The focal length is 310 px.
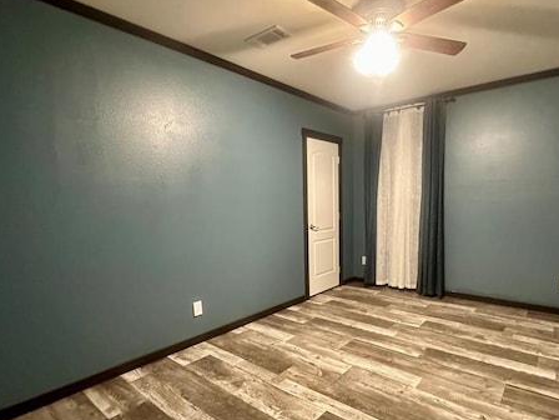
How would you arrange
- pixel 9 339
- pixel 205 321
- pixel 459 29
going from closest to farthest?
pixel 9 339 → pixel 459 29 → pixel 205 321

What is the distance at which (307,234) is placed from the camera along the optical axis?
150 inches

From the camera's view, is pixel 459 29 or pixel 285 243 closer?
pixel 459 29

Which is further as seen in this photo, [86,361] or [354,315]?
[354,315]

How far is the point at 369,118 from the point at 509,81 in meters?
1.65

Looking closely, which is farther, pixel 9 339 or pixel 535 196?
pixel 535 196

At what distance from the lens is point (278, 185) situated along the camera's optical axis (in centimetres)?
344

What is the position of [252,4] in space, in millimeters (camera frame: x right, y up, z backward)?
(-151, 1300, -2103)

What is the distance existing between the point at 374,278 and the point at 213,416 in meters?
3.04

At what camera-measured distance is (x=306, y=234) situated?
3.78 meters

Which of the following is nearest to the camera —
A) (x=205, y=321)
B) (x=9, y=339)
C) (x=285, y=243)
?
(x=9, y=339)

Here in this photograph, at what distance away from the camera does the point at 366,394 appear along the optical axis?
181cm

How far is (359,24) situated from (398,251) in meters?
2.93

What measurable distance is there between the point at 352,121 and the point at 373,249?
189 cm

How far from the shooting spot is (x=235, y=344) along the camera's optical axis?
8.72 feet

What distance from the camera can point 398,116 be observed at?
4.01 meters

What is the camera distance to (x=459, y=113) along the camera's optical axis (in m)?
3.51

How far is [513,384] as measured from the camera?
5.83ft

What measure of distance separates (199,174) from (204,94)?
691 millimetres

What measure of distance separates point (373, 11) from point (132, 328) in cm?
273

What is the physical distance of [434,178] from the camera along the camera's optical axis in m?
3.60

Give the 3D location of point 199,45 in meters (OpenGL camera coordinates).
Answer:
(-0.63, 1.32, -2.69)

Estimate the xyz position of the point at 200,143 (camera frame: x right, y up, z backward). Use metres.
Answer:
(-0.66, 0.56, -2.78)
